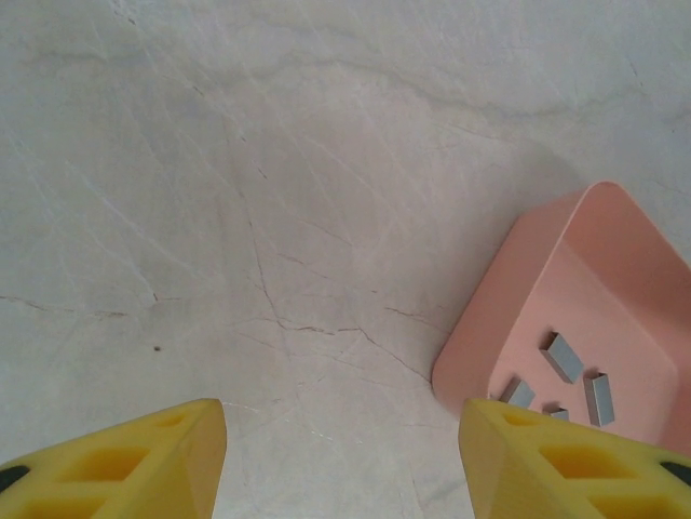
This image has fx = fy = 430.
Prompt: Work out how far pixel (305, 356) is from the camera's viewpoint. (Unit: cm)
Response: 17.2 centimeters

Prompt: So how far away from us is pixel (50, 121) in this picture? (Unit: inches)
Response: 5.6 inches

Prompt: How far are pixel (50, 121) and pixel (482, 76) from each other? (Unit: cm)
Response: 19.7 centimeters

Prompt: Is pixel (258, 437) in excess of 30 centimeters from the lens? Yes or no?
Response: No

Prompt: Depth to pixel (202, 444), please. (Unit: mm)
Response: 79 millimeters

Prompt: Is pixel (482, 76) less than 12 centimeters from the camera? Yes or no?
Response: No

